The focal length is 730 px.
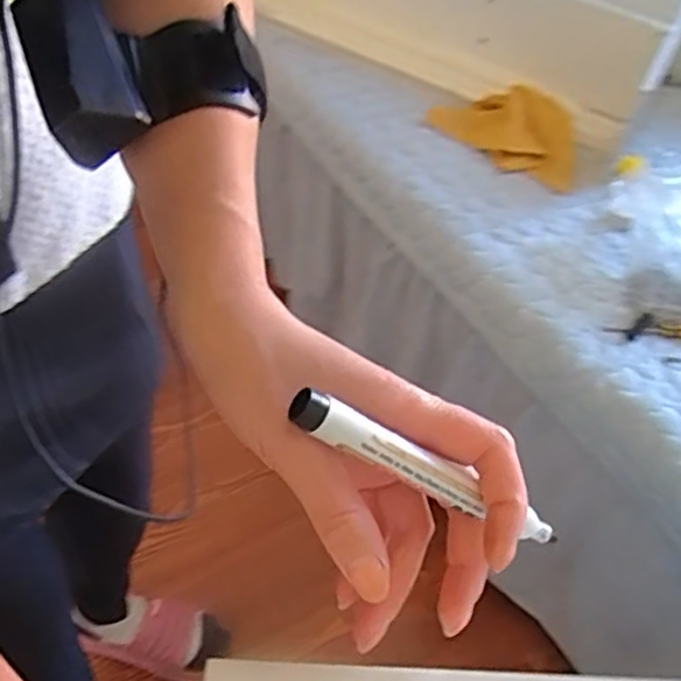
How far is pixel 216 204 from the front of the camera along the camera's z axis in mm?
285

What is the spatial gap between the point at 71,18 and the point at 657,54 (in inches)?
38.66

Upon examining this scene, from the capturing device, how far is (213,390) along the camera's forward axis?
26.3cm

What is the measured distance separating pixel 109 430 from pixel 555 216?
0.666 meters

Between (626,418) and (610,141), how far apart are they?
50.0 centimetres

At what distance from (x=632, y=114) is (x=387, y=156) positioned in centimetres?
37.4

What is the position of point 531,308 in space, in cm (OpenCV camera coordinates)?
(22.2, -3.6, 85.8)

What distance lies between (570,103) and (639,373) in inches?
19.89

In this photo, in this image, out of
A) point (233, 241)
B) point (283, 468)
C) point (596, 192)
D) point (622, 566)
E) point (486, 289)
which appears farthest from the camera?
point (596, 192)

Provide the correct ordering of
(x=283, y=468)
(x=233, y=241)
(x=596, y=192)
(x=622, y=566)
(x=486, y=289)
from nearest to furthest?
(x=283, y=468) → (x=233, y=241) → (x=622, y=566) → (x=486, y=289) → (x=596, y=192)

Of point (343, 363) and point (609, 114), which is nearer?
point (343, 363)

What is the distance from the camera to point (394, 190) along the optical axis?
3.242 ft

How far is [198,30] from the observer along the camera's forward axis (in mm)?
304

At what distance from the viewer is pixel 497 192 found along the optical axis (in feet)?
3.299

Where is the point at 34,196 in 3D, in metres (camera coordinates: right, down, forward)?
(-0.174, -0.080, 0.430)

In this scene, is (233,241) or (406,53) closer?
(233,241)

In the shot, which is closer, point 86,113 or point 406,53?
point 86,113

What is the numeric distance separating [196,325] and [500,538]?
0.440 ft

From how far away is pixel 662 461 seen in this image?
0.735m

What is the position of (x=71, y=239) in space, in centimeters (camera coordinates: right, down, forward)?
(-16.4, -6.0, 46.1)

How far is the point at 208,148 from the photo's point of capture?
0.293m

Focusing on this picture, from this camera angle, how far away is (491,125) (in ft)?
3.536

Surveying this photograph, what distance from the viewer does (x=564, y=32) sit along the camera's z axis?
114.6 centimetres
